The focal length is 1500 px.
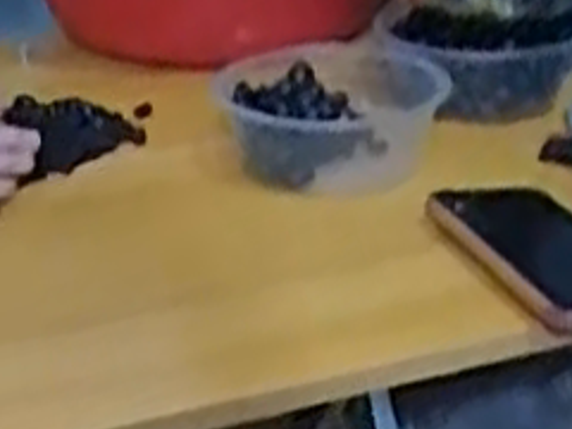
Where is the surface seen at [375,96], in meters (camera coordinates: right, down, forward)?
(0.062, -0.083, 1.064)

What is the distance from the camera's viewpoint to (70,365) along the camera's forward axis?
719mm

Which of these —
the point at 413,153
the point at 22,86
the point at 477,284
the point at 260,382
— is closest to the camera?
the point at 260,382

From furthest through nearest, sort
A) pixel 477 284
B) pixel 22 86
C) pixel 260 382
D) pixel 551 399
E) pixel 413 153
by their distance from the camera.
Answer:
pixel 551 399 → pixel 22 86 → pixel 413 153 → pixel 477 284 → pixel 260 382

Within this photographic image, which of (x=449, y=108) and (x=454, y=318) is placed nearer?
(x=454, y=318)

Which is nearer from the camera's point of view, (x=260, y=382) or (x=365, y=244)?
(x=260, y=382)

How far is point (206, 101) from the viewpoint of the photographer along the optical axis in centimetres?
109.2

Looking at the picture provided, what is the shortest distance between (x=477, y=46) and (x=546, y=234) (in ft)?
0.604

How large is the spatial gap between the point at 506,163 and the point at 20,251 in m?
0.316

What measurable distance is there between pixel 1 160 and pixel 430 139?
0.899 feet

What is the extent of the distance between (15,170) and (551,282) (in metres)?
0.344

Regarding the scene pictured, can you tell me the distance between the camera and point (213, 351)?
2.399ft

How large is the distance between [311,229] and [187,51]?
0.345 m

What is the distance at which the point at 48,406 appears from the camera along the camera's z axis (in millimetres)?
696

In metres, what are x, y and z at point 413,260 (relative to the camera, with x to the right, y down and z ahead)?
(0.072, 0.027, 0.863)

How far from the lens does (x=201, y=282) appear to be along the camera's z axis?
83.0 centimetres

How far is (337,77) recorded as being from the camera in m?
1.037

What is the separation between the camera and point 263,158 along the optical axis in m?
0.959

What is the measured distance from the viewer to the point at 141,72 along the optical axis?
1.120 m

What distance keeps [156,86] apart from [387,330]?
384 millimetres

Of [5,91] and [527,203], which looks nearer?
[527,203]

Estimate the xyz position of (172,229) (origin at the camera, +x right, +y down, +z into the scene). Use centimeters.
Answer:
(-6.5, 0.9, 85.9)

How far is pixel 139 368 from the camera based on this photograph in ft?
2.336
